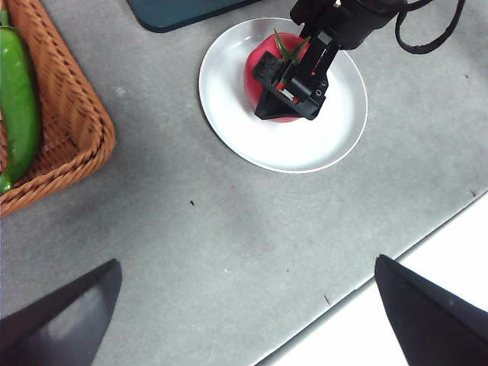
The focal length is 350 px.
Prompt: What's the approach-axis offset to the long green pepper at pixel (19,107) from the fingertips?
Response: 195 mm

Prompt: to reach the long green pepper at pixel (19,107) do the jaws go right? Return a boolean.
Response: False

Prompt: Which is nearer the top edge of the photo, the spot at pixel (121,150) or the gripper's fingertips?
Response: The spot at pixel (121,150)

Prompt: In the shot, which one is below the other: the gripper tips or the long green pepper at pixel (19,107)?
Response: The gripper tips

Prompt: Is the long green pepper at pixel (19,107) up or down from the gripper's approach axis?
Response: Up

